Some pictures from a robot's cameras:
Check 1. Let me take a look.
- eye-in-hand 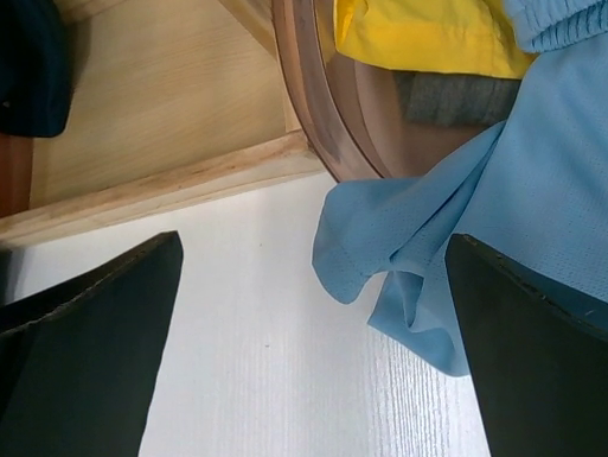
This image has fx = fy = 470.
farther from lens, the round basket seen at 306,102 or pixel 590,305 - the round basket seen at 306,102
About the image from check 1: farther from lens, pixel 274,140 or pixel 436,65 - pixel 274,140
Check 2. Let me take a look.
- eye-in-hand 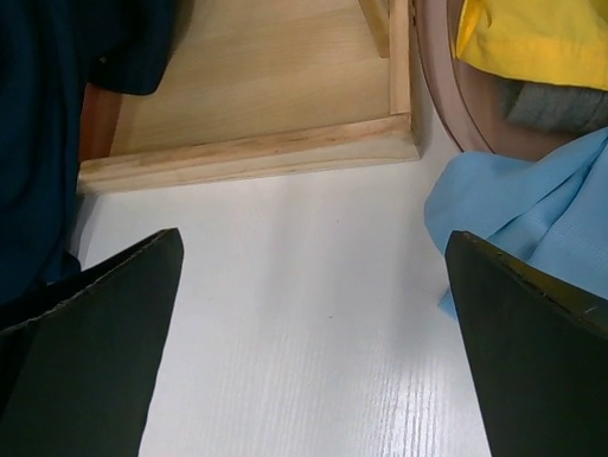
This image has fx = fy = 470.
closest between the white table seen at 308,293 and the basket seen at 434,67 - the basket
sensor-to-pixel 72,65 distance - 40 cm
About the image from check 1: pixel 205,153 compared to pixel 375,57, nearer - pixel 375,57
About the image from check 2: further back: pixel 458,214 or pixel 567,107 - pixel 567,107
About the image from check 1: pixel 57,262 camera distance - 44 cm
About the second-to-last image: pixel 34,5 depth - 39 cm
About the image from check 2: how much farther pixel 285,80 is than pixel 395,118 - 11 cm
